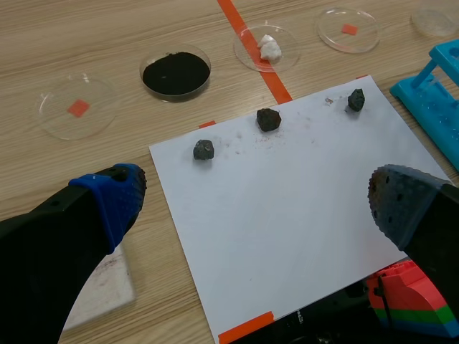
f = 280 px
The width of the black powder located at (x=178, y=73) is 0.081 m.
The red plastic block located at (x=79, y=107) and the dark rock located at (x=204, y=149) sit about 0.167 m from each other.
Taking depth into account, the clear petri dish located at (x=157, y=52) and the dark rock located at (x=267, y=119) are 0.183 m apart.
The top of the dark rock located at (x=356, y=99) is 0.019 m above the work surface.
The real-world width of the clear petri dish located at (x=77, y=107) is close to 0.092 m.
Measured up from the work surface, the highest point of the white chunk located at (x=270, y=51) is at 0.016 m.
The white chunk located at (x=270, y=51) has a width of 0.028 m.
